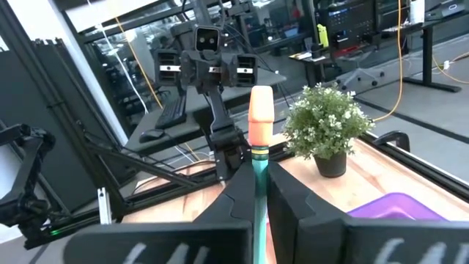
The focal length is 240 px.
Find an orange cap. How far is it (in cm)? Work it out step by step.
Location: (261, 105)
Endpoints: (261, 86), (261, 145)
Apparent span = 145 − 86 = 59 px
Real span ≈ 2.6 cm
Distance = focal length × real span ÷ apparent span = 240 × 2.6 ÷ 59 = 10.6 cm
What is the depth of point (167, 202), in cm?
68.4
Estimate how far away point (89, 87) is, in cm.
310.1
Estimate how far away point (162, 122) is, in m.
1.15
